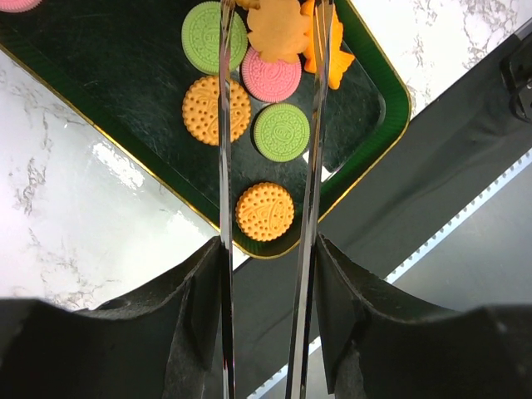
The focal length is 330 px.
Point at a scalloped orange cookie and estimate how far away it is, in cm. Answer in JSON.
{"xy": [264, 208], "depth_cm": 25.9}
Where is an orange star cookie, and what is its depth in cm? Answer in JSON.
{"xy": [341, 58], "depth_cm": 24.1}
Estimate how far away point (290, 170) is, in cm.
26.9
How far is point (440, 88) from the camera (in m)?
0.289
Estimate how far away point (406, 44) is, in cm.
26.8
